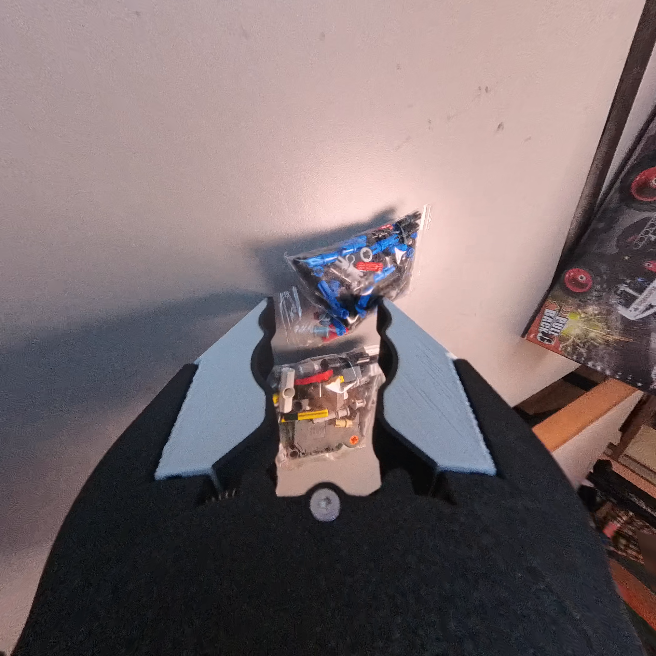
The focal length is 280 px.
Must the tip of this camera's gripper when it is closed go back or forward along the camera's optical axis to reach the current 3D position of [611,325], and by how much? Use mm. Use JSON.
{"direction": "forward", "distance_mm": 88}

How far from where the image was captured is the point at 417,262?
0.19 meters

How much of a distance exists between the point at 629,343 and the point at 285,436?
290mm

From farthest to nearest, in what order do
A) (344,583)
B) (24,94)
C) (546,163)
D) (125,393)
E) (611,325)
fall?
1. (611,325)
2. (546,163)
3. (125,393)
4. (24,94)
5. (344,583)

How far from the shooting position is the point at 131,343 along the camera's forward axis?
0.13 m

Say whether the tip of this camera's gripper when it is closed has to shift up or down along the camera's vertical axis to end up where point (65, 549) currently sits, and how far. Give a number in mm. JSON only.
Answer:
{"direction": "down", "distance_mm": 54}

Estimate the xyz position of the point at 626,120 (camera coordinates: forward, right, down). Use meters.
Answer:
(0.224, 0.243, -0.169)

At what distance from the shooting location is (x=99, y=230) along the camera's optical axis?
4.26 inches

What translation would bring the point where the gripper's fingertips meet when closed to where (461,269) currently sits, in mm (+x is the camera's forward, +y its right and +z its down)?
(59, 102, -31)

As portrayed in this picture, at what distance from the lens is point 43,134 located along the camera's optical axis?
0.09 metres

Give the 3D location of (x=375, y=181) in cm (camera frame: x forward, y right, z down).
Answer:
(15.1, 2.6, -8.0)

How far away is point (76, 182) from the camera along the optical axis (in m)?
0.10

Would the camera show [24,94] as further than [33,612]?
Yes

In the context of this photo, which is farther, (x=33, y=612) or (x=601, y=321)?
(x=601, y=321)

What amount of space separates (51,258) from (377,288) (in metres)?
0.14

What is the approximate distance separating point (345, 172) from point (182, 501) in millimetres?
148

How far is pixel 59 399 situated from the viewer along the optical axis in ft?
0.42

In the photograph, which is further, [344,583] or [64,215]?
[64,215]

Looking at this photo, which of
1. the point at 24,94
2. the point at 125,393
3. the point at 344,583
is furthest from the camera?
the point at 125,393

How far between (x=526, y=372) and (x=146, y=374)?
40.5 centimetres

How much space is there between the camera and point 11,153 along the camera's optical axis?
0.09 meters

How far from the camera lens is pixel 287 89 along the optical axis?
0.381 ft

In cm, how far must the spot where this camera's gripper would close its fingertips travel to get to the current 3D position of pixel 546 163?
20.1

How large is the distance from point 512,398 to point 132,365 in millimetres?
416

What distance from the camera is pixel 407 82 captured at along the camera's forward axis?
13.6cm

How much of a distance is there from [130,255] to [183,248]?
2.1 centimetres

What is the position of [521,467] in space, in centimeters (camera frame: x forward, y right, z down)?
(6.2, 4.3, 3.1)
